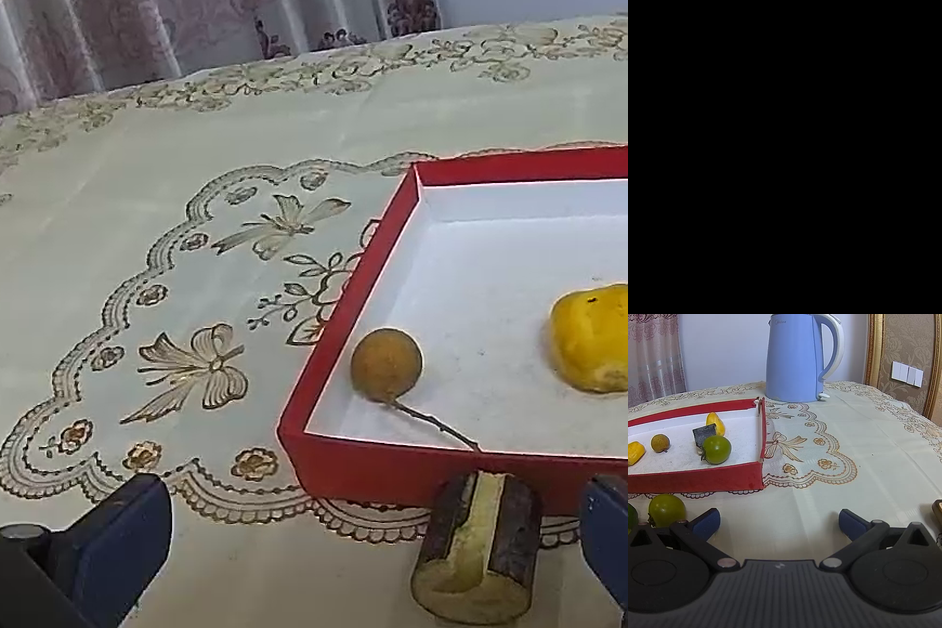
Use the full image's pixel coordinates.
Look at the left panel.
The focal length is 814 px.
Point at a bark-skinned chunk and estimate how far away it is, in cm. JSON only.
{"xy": [477, 563], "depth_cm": 21.0}
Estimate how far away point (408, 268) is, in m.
0.380
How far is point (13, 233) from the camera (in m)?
0.541
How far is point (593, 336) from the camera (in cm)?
28.1
